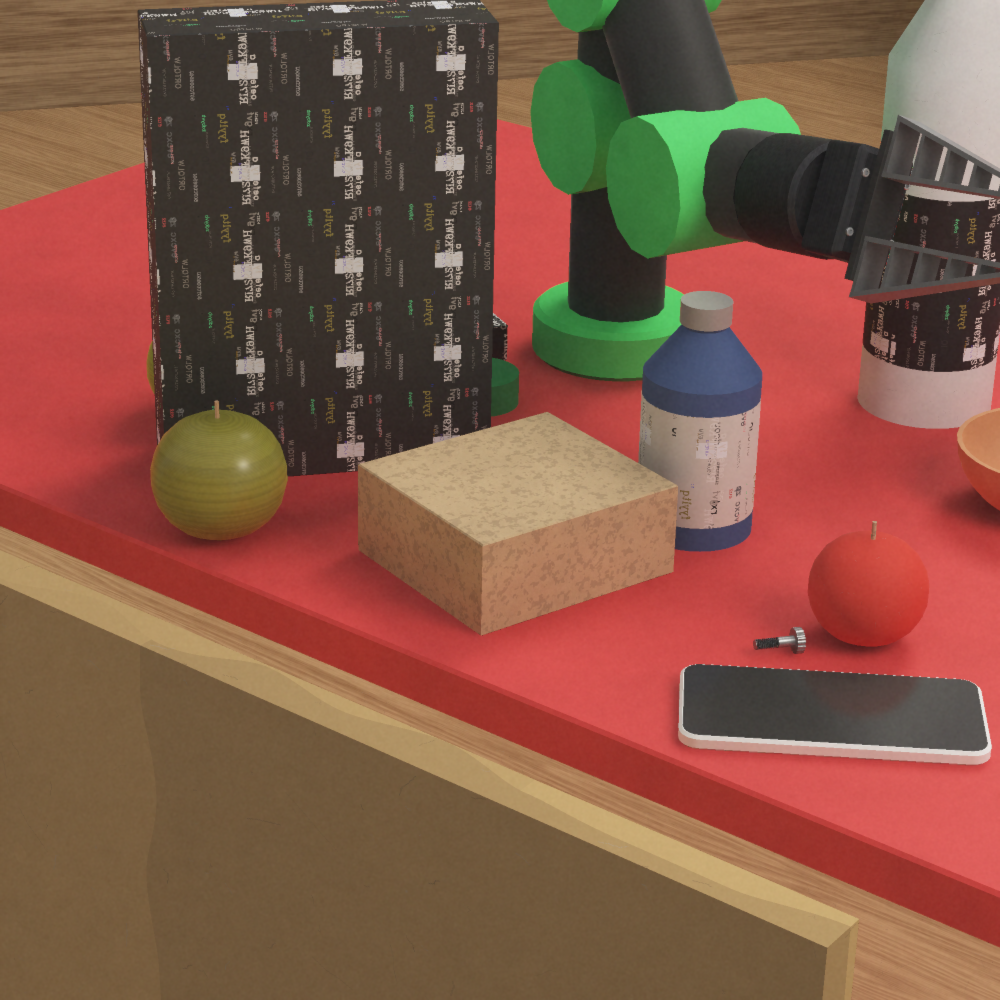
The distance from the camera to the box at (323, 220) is 1.45m.
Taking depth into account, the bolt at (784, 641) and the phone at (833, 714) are 0.08m apart.
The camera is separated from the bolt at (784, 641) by 1.32m.
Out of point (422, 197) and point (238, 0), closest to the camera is point (422, 197).
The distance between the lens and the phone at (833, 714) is 1.25m.
